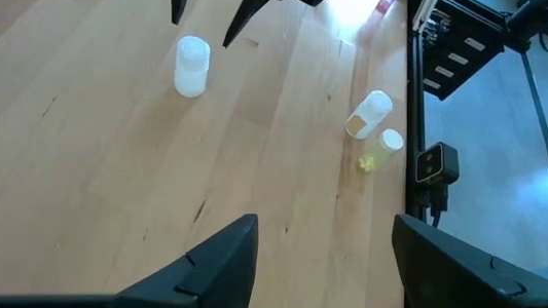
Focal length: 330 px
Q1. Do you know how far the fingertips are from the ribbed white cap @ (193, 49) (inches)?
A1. 11 inches away.

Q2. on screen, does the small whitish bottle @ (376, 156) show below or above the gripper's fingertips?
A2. The small whitish bottle @ (376, 156) appears above the gripper's fingertips in the image.

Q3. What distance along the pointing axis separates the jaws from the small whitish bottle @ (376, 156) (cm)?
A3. That'd be 28 centimetres.

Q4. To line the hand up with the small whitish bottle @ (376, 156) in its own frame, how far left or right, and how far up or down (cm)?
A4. The gripper should go 9 centimetres right and 6 centimetres down.

